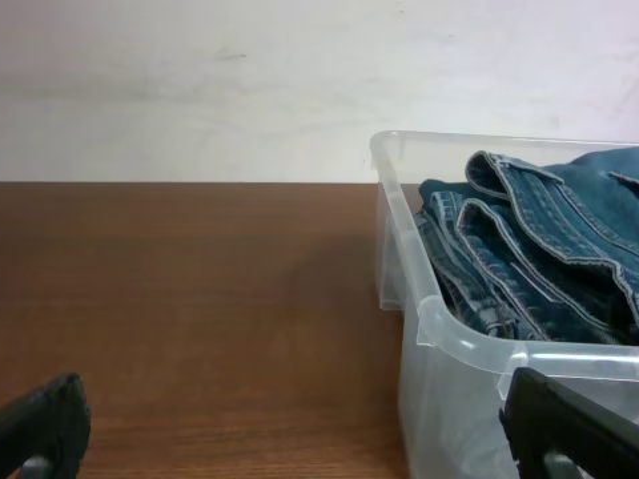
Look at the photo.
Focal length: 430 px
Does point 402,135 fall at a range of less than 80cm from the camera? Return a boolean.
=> true
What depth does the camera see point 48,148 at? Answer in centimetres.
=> 57.5cm
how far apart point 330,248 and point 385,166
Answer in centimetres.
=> 17.0cm
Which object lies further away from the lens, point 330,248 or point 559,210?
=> point 330,248
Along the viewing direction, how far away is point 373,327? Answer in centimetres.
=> 37.1cm
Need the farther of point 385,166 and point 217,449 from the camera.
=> point 385,166
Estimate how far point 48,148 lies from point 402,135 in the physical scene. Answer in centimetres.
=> 48.4cm
